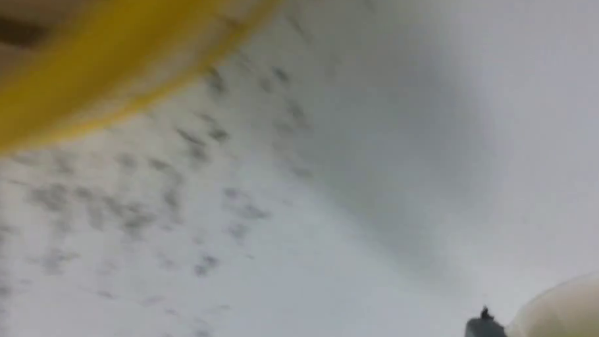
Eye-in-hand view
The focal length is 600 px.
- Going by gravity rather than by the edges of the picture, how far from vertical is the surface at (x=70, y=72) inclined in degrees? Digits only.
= 72
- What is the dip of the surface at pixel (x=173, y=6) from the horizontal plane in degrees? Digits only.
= 27
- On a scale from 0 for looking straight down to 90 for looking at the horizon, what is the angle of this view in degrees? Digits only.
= 14
